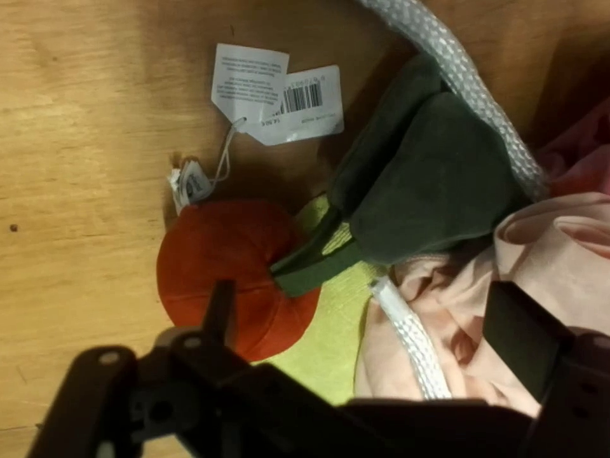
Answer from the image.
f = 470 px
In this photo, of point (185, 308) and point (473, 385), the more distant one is point (473, 385).
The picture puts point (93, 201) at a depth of 233 millimetres.
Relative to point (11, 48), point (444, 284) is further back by 51 millimetres.
